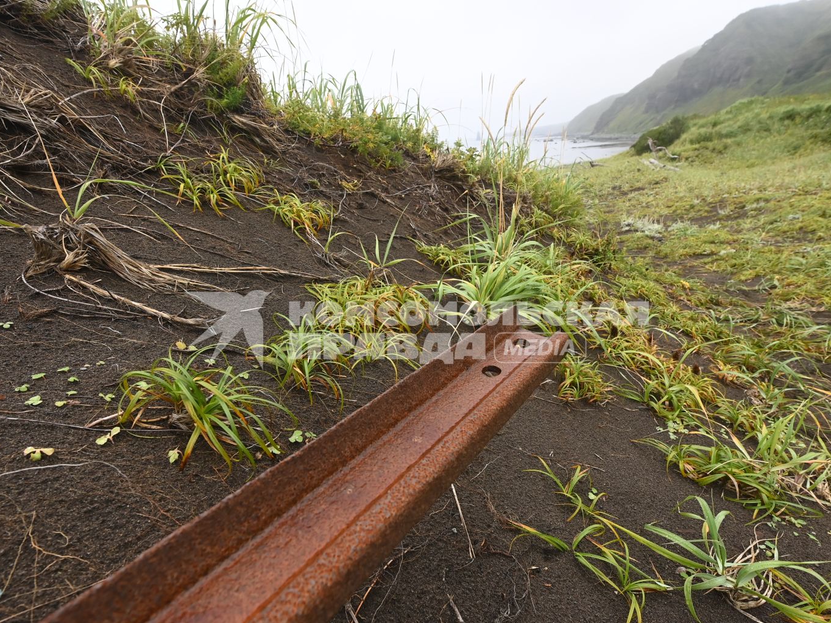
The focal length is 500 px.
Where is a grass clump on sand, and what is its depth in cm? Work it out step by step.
Pixel: (203, 407)
Edges: (122, 379), (272, 432)
Span in pixels = sqrt((272 - 122)^2 + (432 - 379)^2) = 159 px
Real span: about 27.0 cm
Distance from the camera = focal length * real span / span in pixels = 500 * 27.0 / 159 = 84.9 cm
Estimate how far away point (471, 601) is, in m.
0.803
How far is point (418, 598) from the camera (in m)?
0.789
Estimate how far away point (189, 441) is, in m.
0.805
